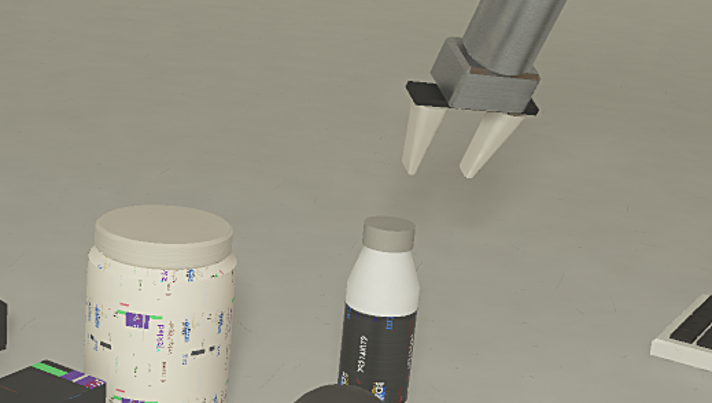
Taking depth into account, what's the distance between the jar at (161, 320) and the bottle at (382, 314)? Use cm.
=> 12.8 cm.
What depth would a depth sensor at the camera report for the bottle at (382, 314)? Use cm.
=> 75.6 cm.
What's the z-distance of the jar at (161, 320) from the camera? Use cm.
=> 71.3 cm.
Distance of point (357, 173) from the lens? Use cm.
=> 136.0 cm.
Guess how far point (177, 402) is from the lens. Use cm.
=> 72.9 cm.
